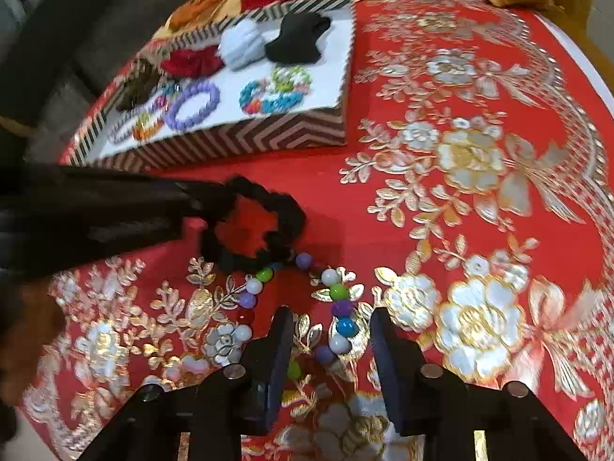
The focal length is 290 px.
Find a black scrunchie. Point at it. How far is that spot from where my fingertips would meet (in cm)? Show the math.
Where the fingertips would meet: at (328, 323), depth: about 12.9 cm
Black scrunchie: at (290, 217), depth: about 16.4 cm
Forward = object depth - fingertip depth = 16.4 - 12.9 = 3.5 cm
Right of the fingertips: about -2.1 cm
Down from the fingertips: about -5.1 cm
Total distance = sqrt(forward^2 + right^2 + down^2) = sqrt(3.5^2 + (-2.1)^2 + (-5.1)^2) = 6.5 cm
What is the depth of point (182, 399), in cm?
6.8
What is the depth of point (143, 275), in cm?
18.8
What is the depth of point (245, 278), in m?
0.169
